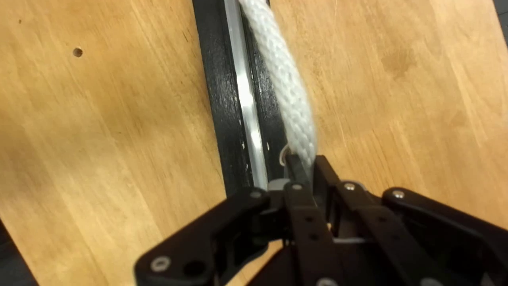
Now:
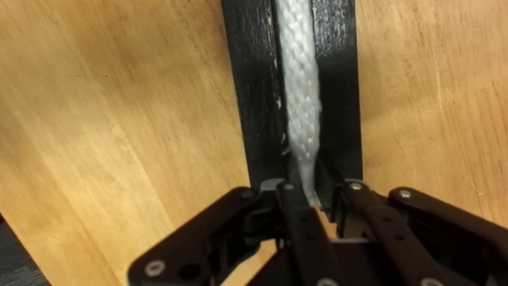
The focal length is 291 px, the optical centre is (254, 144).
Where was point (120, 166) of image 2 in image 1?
[125, 199]
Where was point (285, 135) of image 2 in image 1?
[248, 165]
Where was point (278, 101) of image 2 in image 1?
[242, 144]
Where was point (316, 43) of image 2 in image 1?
[263, 110]
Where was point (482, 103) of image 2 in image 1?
[369, 142]
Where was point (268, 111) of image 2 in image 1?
[237, 151]
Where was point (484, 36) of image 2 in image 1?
[363, 103]
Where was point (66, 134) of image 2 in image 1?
[84, 176]
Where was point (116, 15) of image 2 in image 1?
[130, 92]
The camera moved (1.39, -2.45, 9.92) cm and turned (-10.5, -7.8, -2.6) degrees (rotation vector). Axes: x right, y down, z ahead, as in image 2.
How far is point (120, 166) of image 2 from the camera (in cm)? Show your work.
Match in image 1: (125, 199)
Lens distortion: small
Corrected for the turn = (125, 199) rotated by (10.5, 7.8, 2.6) degrees = (171, 139)
Parallax in x = 171 - 120 = 51 px
Pixels from centre = 171 - 254 = -83 px
Depth = (focal length · move right - pixels from centre · move ahead) / parallax = (291 · 1.39 - (-83) · 9.92) / 51 = (404.49 - (-823.36)) / 51 = 1227.85 / 51 = 24.1 cm
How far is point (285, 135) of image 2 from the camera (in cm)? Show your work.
Match in image 1: (248, 165)
Lens distortion: small
Corrected for the turn = (248, 165) rotated by (10.5, 7.8, 2.6) degrees = (288, 112)
Parallax in y = 112 - 135 = -23 px
Pixels from centre = 112 - 144 = -32 px
Depth = (focal length · move down - pixels from centre · move ahead) / parallax = (291 · (-2.45) - (-32) · 9.92) / (-23) = (-712.95 - (-317.44)) / (-23) = -395.51 / (-23) = 17.2 cm
